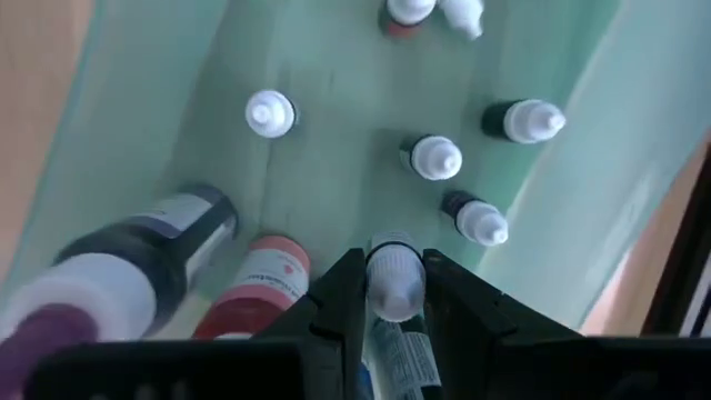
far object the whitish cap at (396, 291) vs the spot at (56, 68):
the spot at (56, 68)
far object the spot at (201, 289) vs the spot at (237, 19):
the spot at (201, 289)
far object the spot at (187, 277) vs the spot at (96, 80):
the spot at (96, 80)
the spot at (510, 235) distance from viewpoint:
20.1 cm
